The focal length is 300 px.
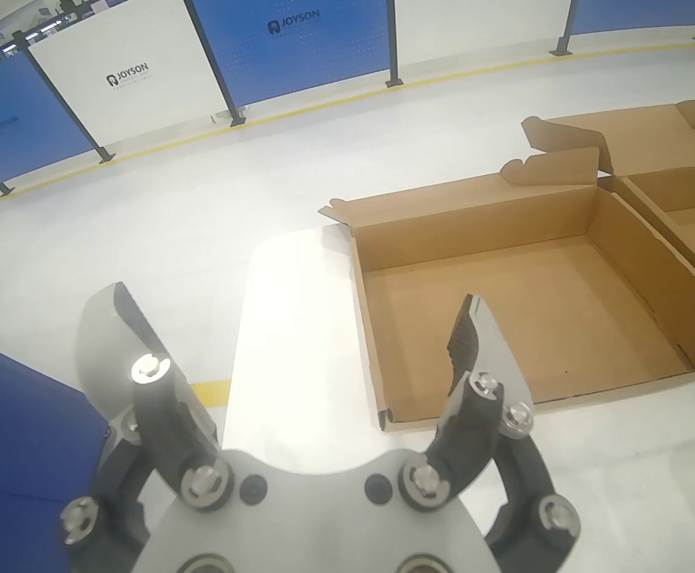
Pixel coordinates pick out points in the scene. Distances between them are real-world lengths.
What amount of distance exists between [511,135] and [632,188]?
193.0 centimetres

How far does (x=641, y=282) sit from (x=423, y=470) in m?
0.414

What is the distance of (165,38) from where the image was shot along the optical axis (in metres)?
2.156

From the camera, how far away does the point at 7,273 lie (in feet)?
5.926

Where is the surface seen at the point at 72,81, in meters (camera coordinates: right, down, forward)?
(-2.418, -1.811, 2.222)

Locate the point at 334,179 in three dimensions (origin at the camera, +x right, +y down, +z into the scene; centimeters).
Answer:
(-8.5, -68.6, 189.2)

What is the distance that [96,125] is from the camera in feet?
8.370

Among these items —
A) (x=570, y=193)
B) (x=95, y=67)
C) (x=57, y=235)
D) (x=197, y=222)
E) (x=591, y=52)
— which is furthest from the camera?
(x=591, y=52)

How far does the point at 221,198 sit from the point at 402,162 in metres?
1.231

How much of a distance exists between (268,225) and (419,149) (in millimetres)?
1114

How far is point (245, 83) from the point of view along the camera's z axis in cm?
255.8

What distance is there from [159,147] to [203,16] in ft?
3.976

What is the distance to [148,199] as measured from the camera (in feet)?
6.908

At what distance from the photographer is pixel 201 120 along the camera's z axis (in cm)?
282.1

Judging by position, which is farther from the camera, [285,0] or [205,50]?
[205,50]

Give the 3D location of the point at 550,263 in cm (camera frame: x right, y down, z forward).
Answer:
(25.5, -2.9, 38.4)

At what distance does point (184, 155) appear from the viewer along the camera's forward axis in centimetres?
250.6

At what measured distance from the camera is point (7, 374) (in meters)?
0.682

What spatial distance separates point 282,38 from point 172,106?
1.200 m

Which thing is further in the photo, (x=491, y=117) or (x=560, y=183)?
(x=491, y=117)

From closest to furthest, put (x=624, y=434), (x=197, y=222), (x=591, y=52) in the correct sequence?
(x=624, y=434)
(x=197, y=222)
(x=591, y=52)

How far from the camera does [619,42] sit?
266.2cm

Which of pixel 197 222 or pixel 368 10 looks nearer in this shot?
pixel 197 222
